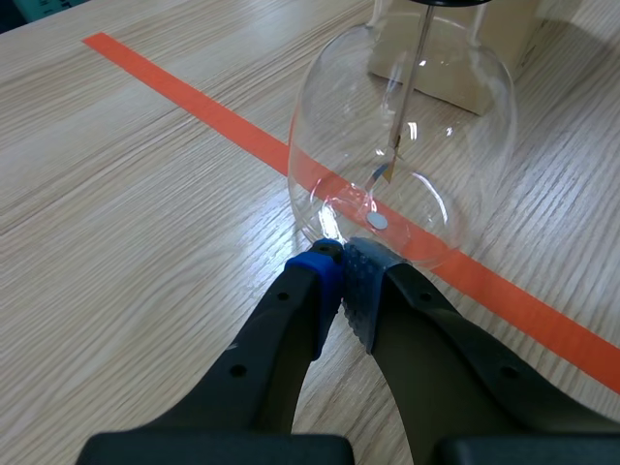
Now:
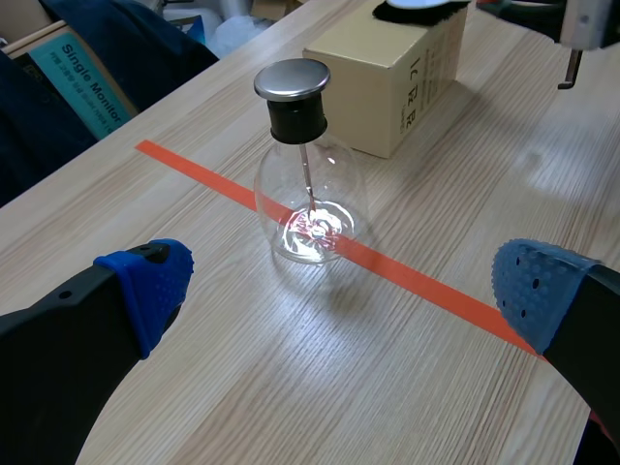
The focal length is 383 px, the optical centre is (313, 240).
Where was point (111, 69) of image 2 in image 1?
out of view
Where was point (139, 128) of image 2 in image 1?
[95, 16]
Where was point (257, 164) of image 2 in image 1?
[275, 92]
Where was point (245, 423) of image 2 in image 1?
out of view
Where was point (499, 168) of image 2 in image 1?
out of view
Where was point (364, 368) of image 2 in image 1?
out of view
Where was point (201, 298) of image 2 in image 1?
[158, 310]
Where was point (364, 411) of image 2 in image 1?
out of view
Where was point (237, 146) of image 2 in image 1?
[246, 63]
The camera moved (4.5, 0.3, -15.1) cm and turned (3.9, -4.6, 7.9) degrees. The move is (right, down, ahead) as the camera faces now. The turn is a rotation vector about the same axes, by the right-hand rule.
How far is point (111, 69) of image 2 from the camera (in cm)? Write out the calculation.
Same point in image 1: out of view, so can't triangulate
Depth by eye ≈ 54.6 cm
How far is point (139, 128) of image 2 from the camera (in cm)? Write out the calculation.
Same point in image 1: (95, 16)
Lens distortion: small
Without the rotation = (95, 16) rotated by (-3.9, 4.6, -7.9) degrees = (116, 85)
Parallax in y = 85 - 128 = -43 px
Pixels from centre = 85 - 240 = -155 px
Depth = (focal length · move down - pixels from centre · move ahead) / parallax = (383 · 0.3 - (-155) · (-15.1)) / (-43) = (114.9 - 2340.5) / (-43) = -2225.6 / (-43) = 51.8 cm
